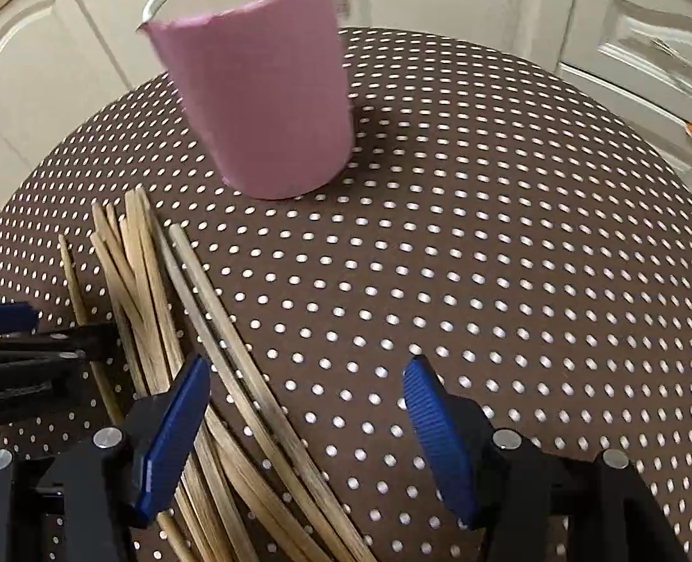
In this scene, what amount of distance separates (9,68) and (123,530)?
1.157 m

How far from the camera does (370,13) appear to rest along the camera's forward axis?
552 mm

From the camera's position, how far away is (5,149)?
0.727 m

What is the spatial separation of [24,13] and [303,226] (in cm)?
109.6

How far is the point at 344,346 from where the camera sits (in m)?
0.163

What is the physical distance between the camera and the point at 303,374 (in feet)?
0.523

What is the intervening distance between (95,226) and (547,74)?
0.319m

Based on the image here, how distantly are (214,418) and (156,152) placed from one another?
6.81 inches

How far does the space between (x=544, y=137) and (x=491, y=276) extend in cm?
10.2

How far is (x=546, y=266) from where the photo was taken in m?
0.172

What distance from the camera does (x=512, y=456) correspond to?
0.074 meters

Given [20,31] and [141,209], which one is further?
[20,31]

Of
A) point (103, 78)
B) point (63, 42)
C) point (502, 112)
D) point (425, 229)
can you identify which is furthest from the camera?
point (103, 78)

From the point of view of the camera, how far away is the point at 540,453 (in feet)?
0.243

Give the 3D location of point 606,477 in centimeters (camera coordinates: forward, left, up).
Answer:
(6.3, -5.6, -4.2)

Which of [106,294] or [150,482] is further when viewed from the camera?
[106,294]

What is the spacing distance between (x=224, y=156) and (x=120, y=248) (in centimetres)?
8.2

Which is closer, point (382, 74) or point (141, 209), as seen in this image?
point (141, 209)

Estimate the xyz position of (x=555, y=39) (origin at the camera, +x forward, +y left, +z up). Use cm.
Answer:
(44.4, -32.2, 34.7)

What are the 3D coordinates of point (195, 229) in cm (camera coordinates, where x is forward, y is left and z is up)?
(19.6, 7.8, 2.7)

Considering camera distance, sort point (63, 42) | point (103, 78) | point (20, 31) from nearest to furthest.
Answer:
point (20, 31) < point (63, 42) < point (103, 78)

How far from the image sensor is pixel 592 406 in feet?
0.461

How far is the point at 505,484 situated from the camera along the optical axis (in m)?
0.067
